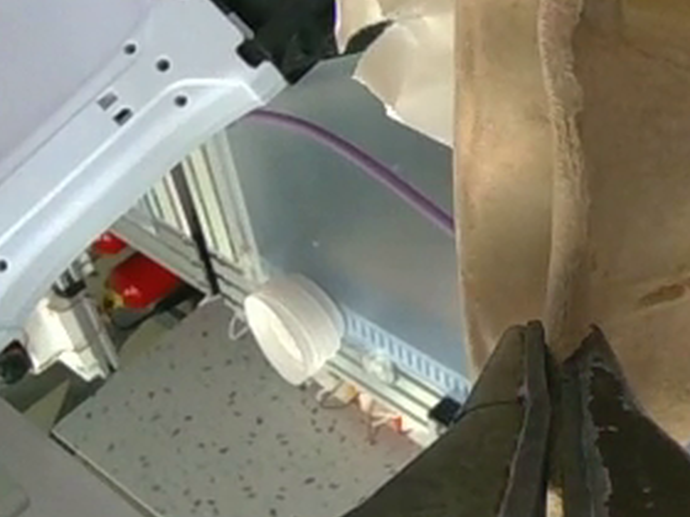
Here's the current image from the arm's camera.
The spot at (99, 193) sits 529 mm from the camera.
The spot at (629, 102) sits 134 mm from the camera.
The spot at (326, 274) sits 969 mm from the camera.
